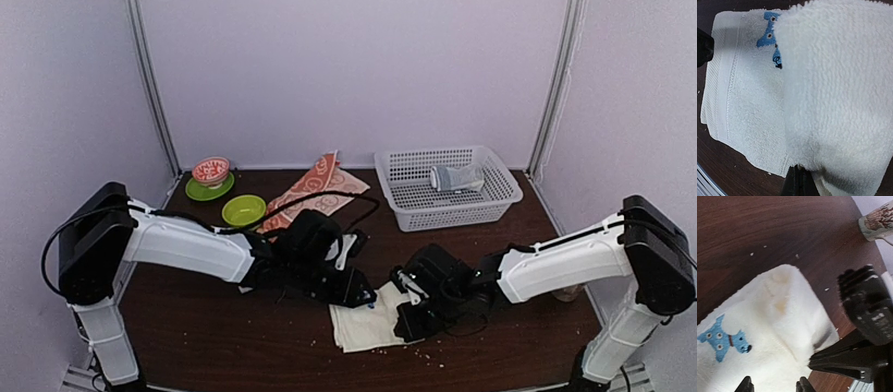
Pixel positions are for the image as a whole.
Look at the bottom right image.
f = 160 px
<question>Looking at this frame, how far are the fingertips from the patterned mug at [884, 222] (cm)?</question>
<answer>42.4 centimeters</answer>
